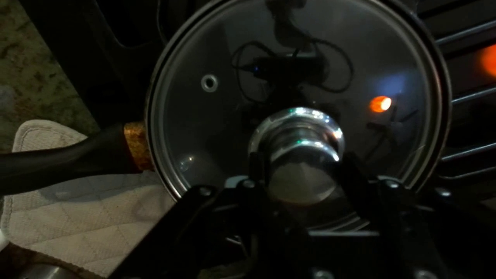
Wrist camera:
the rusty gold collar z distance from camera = 0.19 m
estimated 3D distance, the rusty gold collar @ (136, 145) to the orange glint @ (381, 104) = 0.16 m
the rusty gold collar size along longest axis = 0.04 m
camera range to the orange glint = 0.18 m
